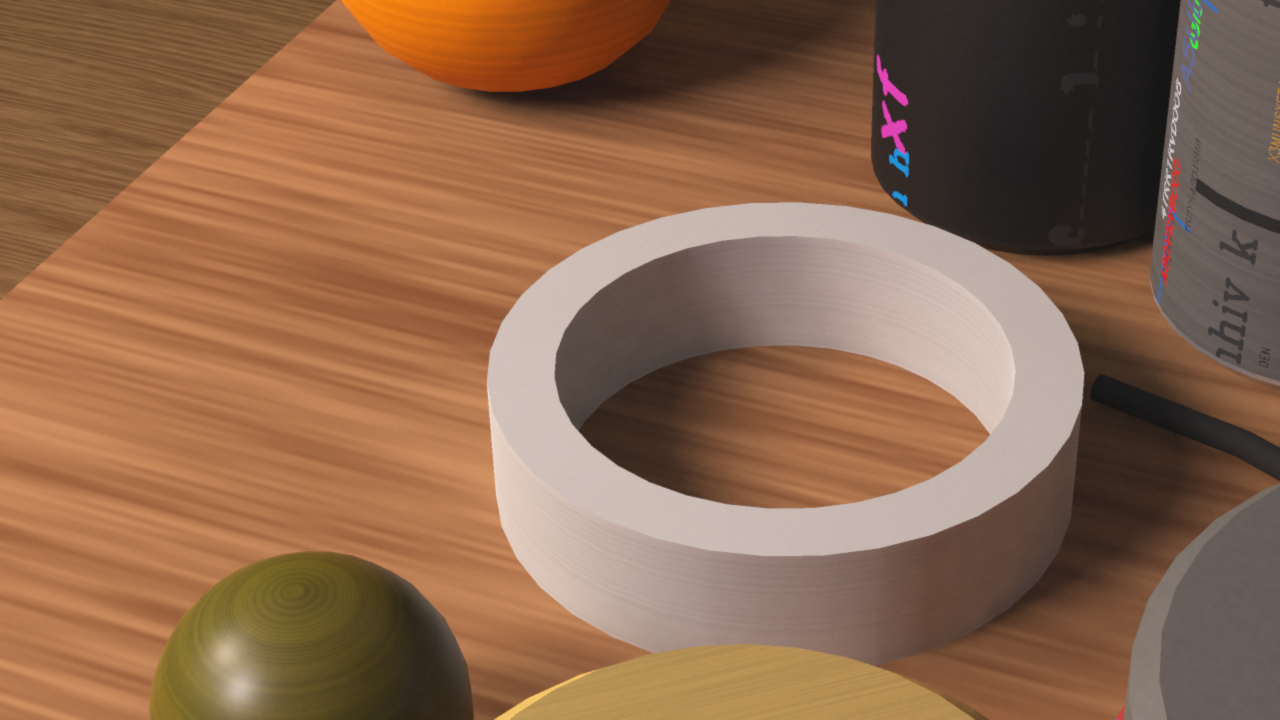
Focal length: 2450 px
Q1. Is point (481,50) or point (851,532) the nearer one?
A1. Point (851,532)

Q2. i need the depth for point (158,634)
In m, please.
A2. 0.391 metres

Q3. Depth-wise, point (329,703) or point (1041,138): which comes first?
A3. Point (329,703)

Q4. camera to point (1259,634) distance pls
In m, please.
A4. 0.183 metres

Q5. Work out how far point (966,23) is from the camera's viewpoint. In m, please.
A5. 0.443 metres

